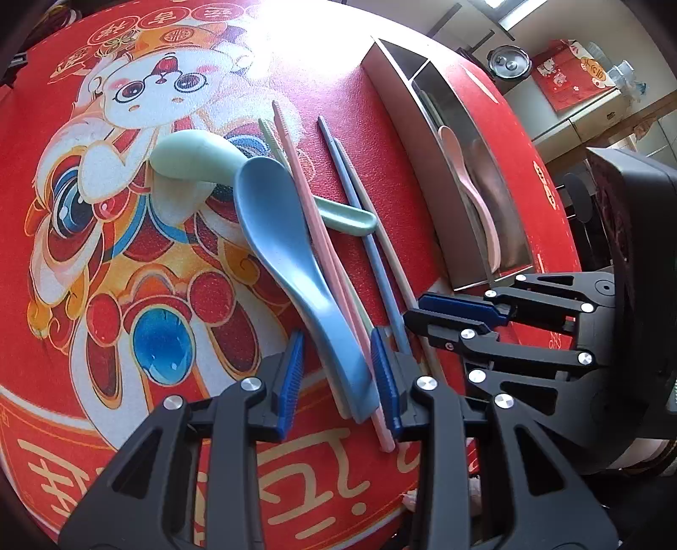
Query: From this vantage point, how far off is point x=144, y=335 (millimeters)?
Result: That's 102 millimeters.
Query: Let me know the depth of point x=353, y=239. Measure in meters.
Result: The camera is 0.165 meters from point x=353, y=239.
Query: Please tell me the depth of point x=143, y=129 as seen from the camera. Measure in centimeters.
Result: I'd estimate 12.0 centimeters.
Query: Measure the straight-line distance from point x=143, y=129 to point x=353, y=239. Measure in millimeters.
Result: Around 168 millimeters.
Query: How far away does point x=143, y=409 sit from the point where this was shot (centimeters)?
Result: About 9.1 centimeters.
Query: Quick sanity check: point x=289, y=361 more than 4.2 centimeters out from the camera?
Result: Yes.
